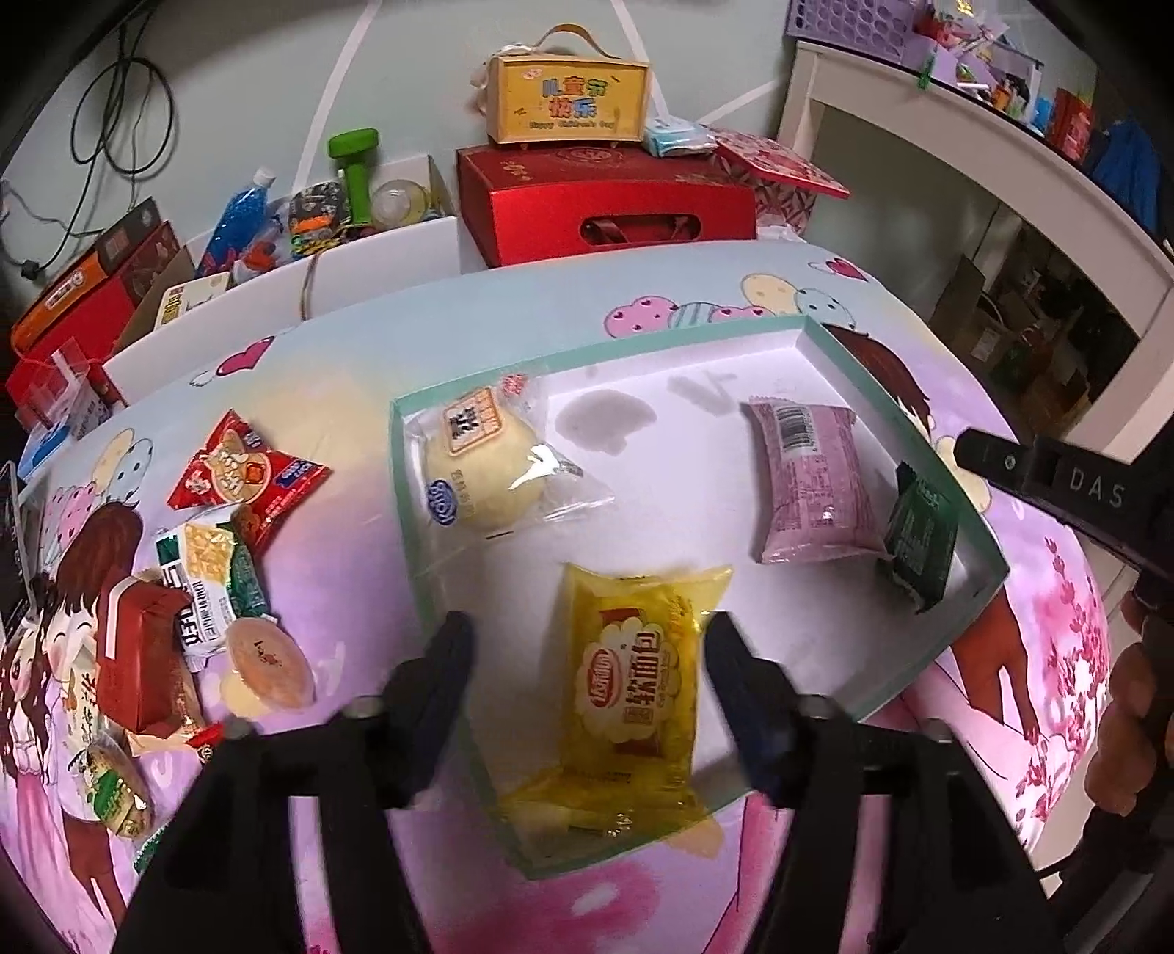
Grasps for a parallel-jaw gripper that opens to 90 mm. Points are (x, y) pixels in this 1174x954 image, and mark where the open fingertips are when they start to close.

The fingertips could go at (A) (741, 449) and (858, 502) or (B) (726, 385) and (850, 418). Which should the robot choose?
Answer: A

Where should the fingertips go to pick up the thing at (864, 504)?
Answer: [[729, 442], [864, 470]]

